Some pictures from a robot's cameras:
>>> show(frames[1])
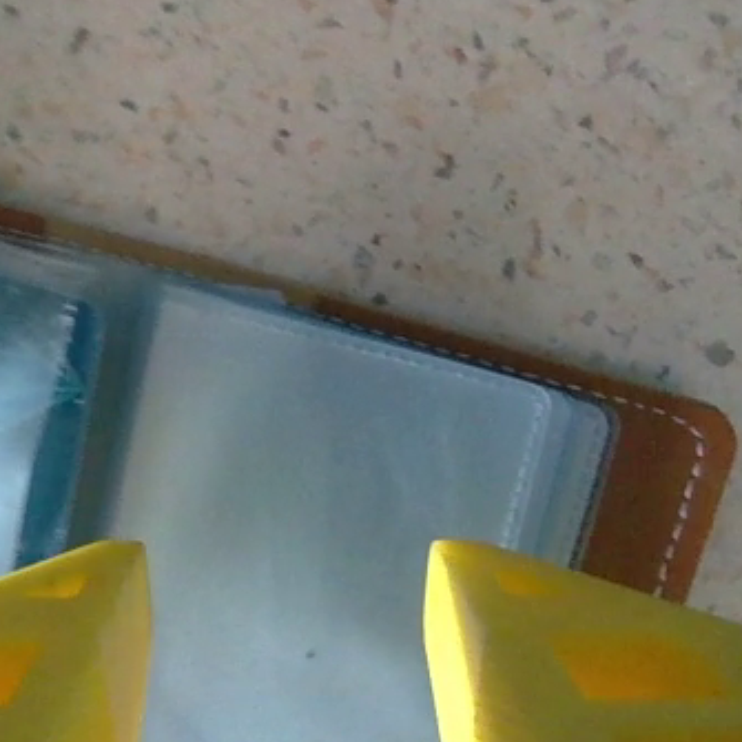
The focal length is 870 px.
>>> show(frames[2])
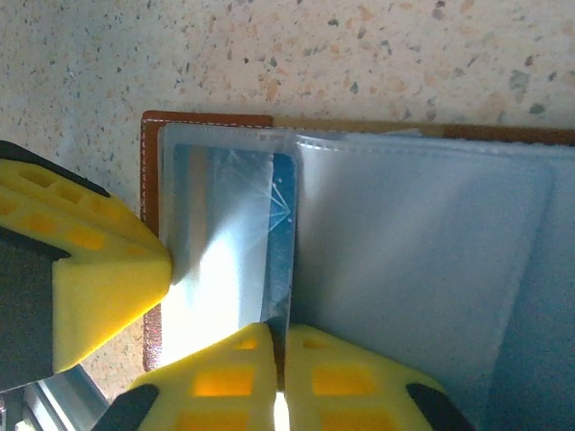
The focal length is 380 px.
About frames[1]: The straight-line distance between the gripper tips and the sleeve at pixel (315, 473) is 3.4cm.
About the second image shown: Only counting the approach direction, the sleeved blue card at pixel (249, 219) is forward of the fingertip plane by 1.8cm.
